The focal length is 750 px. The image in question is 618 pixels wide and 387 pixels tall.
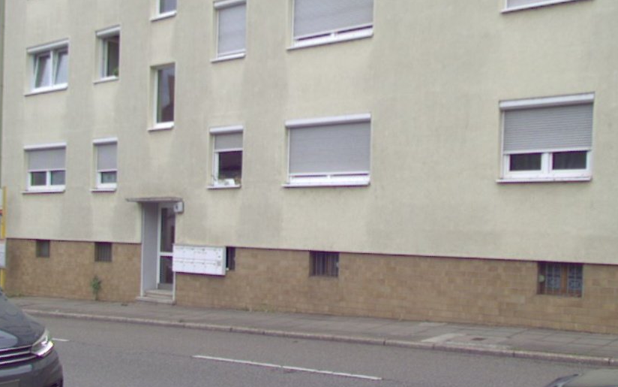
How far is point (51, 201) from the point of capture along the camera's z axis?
70.9 feet

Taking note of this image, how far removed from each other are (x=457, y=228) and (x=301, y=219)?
3.60 m

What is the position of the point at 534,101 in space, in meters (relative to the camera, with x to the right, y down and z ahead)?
(3.85, -1.51, 12.97)

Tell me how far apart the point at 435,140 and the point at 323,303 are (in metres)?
4.04

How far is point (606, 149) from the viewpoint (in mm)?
12178

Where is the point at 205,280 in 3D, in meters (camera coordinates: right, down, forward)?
(-2.45, 2.01, 17.66)

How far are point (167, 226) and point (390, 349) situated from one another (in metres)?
9.87

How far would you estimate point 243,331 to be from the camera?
542 inches

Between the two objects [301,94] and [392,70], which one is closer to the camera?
[392,70]

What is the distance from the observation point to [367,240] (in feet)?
48.8

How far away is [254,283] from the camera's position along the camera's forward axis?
1666 centimetres

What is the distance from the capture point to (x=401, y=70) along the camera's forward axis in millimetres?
14550

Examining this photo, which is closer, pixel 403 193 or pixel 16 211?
pixel 403 193

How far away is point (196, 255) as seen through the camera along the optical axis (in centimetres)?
1768

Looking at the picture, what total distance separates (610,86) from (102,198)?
13.2 m

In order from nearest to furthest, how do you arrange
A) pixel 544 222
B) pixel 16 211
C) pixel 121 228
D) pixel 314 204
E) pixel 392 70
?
pixel 544 222, pixel 392 70, pixel 314 204, pixel 121 228, pixel 16 211

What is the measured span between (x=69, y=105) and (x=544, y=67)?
13.7 meters

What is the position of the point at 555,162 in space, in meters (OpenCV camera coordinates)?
(4.21, -0.50, 12.91)

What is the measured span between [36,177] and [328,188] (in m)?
11.3

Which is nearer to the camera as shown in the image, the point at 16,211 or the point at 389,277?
the point at 389,277

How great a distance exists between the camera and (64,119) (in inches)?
840

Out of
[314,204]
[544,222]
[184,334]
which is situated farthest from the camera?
[314,204]

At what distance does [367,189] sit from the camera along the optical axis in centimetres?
1490
